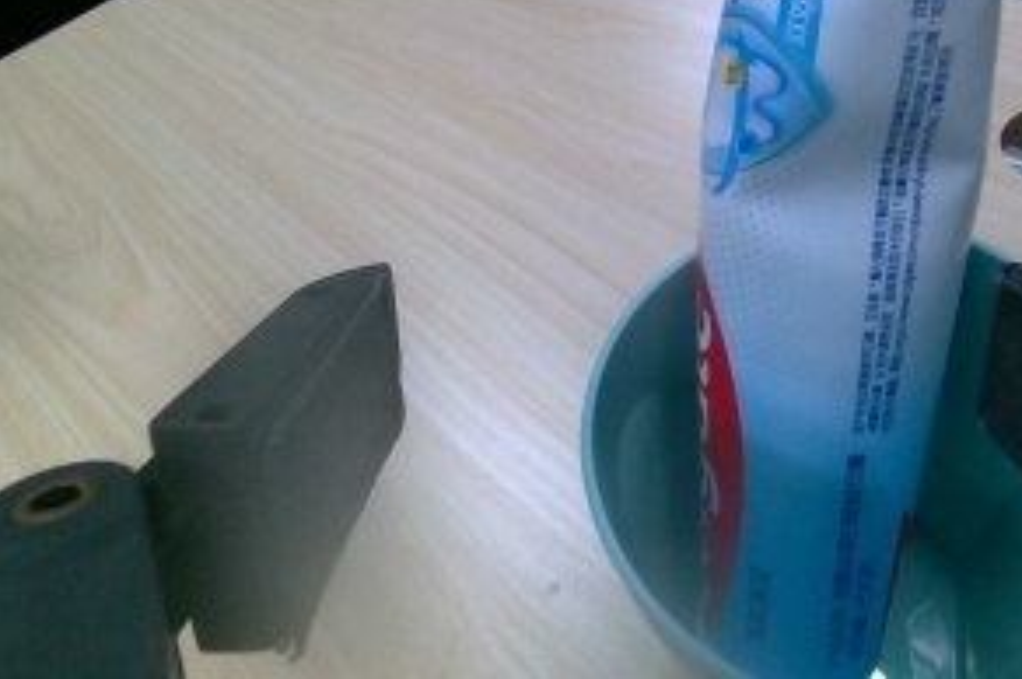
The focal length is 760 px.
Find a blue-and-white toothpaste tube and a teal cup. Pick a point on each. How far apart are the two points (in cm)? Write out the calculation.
Blue-and-white toothpaste tube: pixel (852, 68), depth ~ 10.9 cm
Teal cup: pixel (1013, 610), depth ~ 15.7 cm
Difference across the image ~ 11.1 cm
Depth difference = 15.7 - 10.9 = 4.8 cm
Total distance = sqrt(difference across the image**2 + depth difference**2) = sqrt(11.1**2 + 4.8**2) = 12.1 cm
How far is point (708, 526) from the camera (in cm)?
14.9
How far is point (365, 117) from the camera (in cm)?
36.7
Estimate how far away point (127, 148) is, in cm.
38.8
